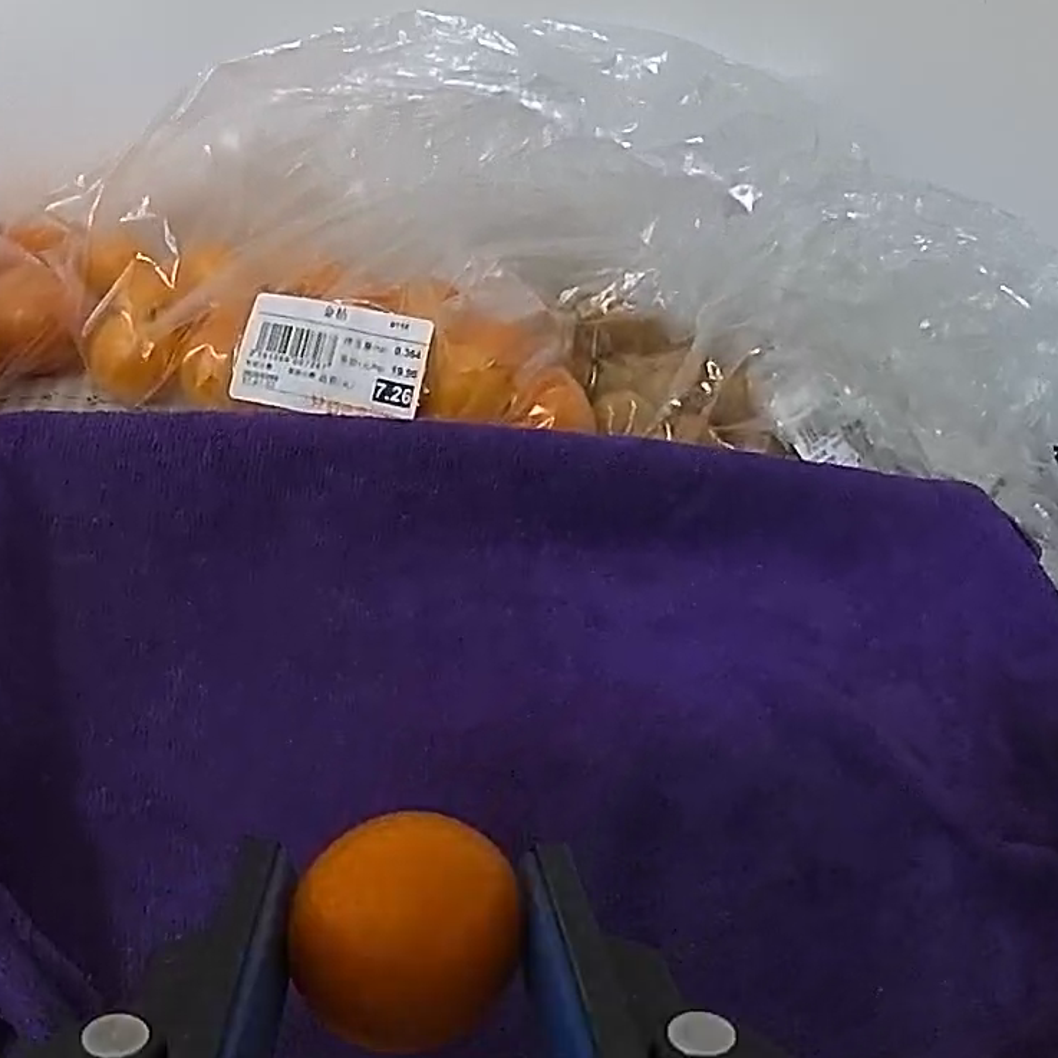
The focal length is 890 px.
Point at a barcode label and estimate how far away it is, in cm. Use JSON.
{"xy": [310, 358], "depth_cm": 25.5}
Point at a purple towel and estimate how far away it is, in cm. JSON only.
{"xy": [796, 701], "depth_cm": 22.2}
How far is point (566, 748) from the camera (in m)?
0.196
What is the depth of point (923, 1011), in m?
0.163
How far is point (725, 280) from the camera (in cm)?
29.5
